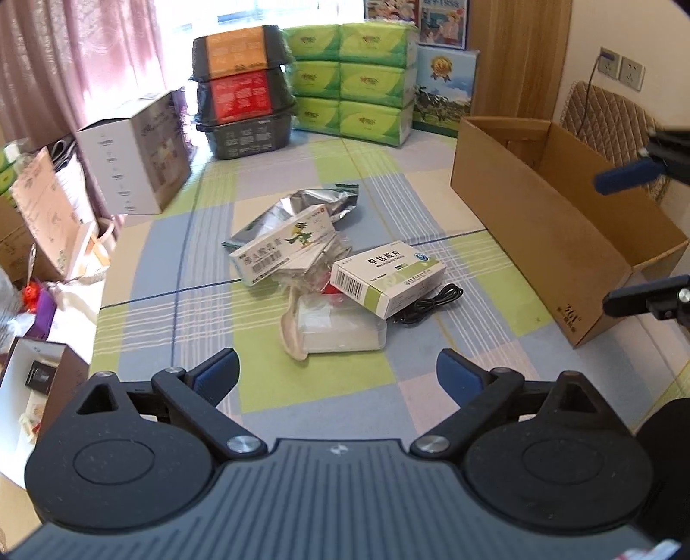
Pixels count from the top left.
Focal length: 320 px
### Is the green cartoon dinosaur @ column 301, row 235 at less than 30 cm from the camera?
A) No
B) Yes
A

